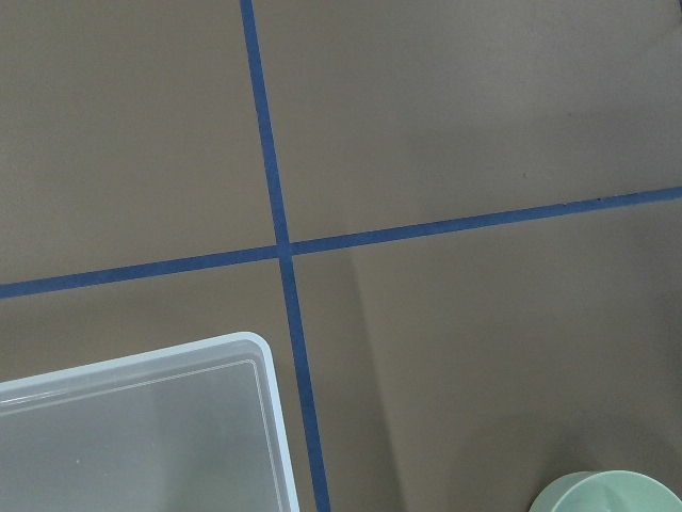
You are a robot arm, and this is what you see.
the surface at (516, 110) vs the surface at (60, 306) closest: the surface at (60, 306)
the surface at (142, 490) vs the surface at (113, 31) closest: the surface at (142, 490)
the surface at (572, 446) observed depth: 37.6 cm
